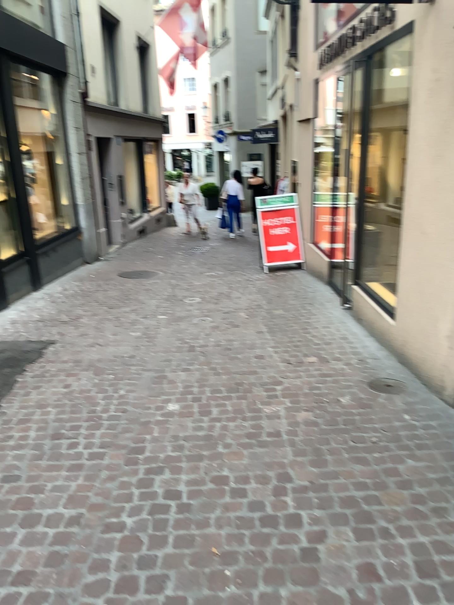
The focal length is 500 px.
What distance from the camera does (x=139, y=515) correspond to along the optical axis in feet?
7.49

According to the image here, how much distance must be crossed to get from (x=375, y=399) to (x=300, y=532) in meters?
1.41

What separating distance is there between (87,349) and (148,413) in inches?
58.3

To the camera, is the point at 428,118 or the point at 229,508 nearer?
the point at 229,508

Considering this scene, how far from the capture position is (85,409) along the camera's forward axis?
3.36 metres

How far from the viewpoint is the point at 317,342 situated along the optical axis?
176 inches

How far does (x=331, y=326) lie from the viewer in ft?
16.0

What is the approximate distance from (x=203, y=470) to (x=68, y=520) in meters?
0.69

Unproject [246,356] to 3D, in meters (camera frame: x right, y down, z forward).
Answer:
(0.17, 0.51, 4.23)

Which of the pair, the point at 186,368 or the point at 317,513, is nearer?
the point at 317,513

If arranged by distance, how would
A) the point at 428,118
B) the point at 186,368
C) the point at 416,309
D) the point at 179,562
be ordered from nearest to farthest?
the point at 179,562
the point at 428,118
the point at 416,309
the point at 186,368

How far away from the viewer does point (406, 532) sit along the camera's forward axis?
209 cm

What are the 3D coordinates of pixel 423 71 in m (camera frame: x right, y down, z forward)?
(1.24, -1.41, 3.15)

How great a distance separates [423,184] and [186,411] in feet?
7.08

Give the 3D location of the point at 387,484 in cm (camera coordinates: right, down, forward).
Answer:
(78, 90, 241)

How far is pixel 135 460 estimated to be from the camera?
2723mm

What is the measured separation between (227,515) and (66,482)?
2.85ft

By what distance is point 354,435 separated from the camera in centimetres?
288

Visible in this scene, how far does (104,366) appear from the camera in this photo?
13.5ft

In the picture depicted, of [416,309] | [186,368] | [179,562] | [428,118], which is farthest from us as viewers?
[186,368]

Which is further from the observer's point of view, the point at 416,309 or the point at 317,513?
the point at 416,309

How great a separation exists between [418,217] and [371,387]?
1.21 metres

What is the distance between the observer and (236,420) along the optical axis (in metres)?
3.13
